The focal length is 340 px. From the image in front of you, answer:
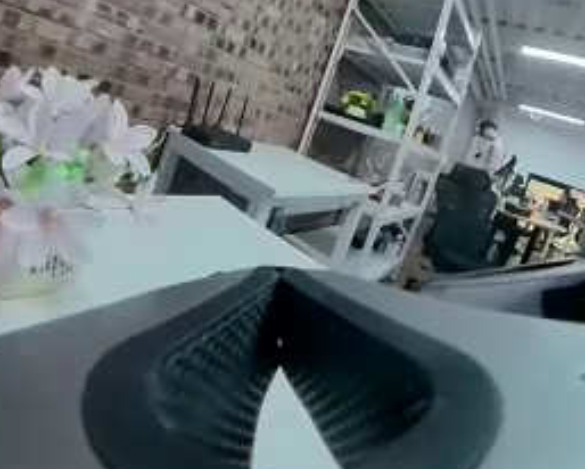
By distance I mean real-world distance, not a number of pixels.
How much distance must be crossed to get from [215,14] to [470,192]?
2.08m

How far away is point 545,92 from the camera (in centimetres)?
427.6

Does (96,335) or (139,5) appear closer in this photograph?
(96,335)

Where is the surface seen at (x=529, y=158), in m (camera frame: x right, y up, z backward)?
(3.787, 0.944, -4.887)

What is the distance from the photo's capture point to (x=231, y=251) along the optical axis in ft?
1.79

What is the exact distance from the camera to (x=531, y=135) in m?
4.78

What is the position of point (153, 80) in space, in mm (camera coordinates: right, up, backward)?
(-510, 526, -1094)

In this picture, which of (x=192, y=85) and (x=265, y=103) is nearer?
(x=192, y=85)

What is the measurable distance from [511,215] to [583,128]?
3048 mm

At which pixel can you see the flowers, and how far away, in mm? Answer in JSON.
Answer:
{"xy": [30, 185], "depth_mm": 202}

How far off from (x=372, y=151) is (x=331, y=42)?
1255 millimetres

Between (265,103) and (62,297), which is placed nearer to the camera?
(62,297)

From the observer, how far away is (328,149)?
7.527 ft

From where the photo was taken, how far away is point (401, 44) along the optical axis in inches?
63.50

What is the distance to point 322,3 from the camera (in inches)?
60.48

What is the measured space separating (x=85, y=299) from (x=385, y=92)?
2.59m

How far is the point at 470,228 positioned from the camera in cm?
229.3

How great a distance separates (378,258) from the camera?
2.44 metres
